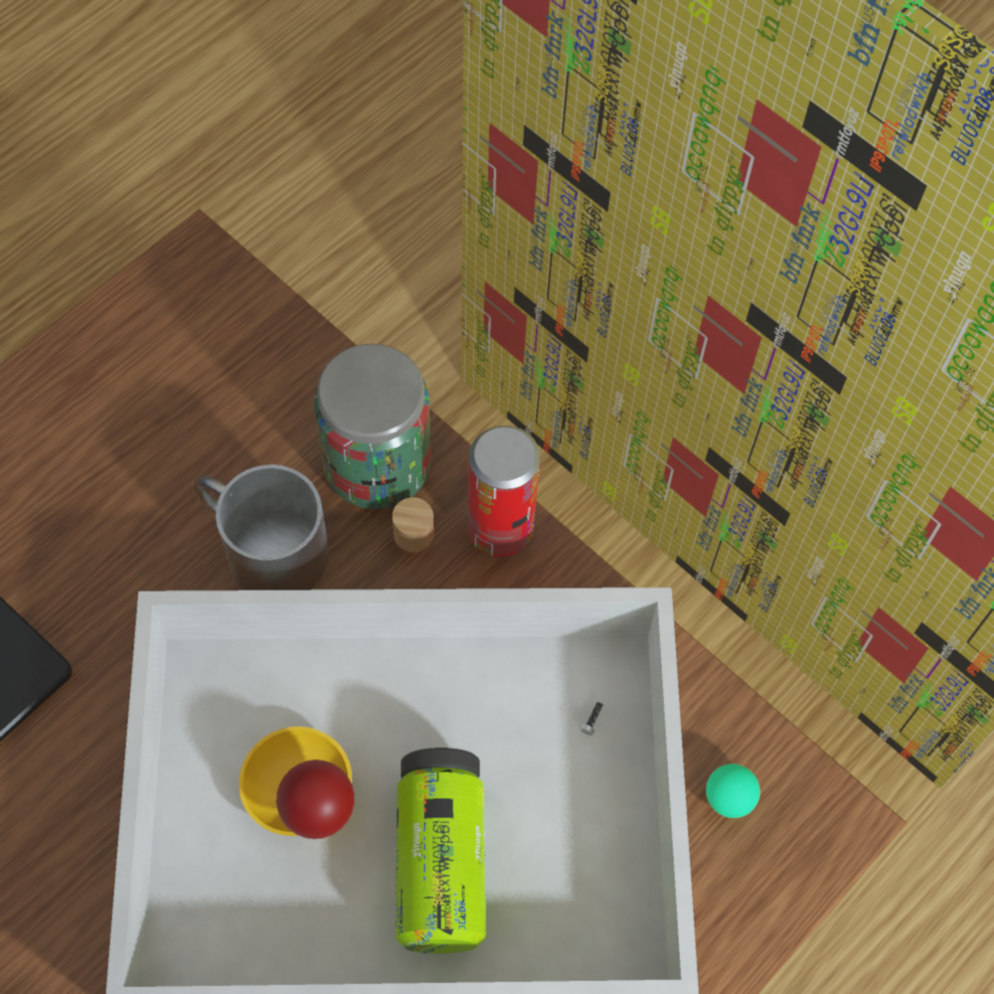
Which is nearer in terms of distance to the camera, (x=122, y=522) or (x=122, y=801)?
(x=122, y=801)

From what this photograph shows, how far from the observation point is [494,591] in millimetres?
1280

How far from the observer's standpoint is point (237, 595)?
4.179 ft

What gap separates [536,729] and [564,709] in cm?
2.7

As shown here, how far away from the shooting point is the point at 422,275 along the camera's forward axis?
238.3cm

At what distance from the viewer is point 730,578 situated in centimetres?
210.8

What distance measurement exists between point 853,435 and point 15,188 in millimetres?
1344

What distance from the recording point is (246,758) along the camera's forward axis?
1.27 m

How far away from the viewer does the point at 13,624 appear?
1327 mm

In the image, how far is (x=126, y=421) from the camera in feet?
4.66

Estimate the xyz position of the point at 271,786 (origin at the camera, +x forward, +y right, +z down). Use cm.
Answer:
(128.0, -16.9, 21.8)

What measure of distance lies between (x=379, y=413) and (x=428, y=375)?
1.03 metres

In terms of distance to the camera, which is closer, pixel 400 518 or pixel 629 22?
pixel 400 518

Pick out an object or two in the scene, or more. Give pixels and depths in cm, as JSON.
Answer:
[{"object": "cylinder", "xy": [413, 524], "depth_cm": 134.7}, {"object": "bolt", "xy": [591, 720], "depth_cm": 130.5}]

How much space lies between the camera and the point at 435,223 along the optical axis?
242.2cm

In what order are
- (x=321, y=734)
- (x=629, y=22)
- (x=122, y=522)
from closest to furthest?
(x=321, y=734) → (x=122, y=522) → (x=629, y=22)

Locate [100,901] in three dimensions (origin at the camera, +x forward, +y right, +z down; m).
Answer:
(1.247, -0.290, 0.296)

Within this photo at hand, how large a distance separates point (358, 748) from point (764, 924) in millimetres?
330
